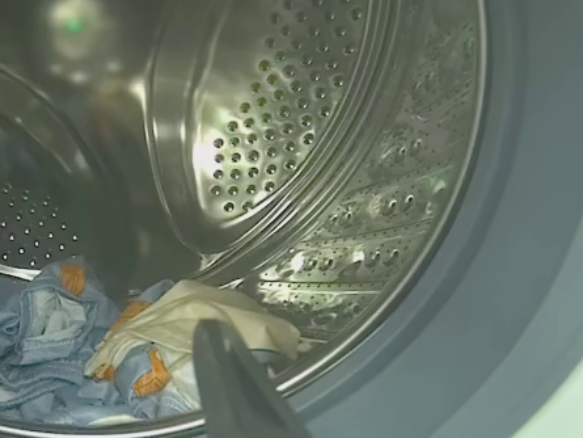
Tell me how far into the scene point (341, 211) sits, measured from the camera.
approx. 22.7 inches
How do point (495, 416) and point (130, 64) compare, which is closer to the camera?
point (495, 416)
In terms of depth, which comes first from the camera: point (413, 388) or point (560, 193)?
point (560, 193)
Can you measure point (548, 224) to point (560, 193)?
approx. 0.5 inches
